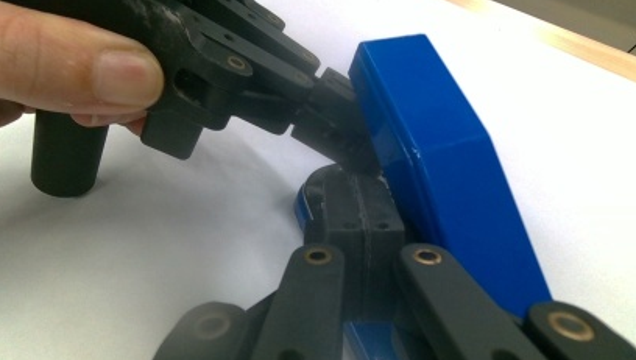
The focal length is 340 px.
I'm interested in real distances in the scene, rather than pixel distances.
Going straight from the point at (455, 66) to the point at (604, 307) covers 0.173 m.
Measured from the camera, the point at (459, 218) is 0.075 m away.
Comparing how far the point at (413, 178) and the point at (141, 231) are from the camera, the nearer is the point at (413, 178).
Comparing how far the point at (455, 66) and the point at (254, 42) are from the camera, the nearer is the point at (254, 42).
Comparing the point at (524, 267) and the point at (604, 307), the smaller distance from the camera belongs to the point at (524, 267).
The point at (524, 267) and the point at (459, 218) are 0.021 m apart.
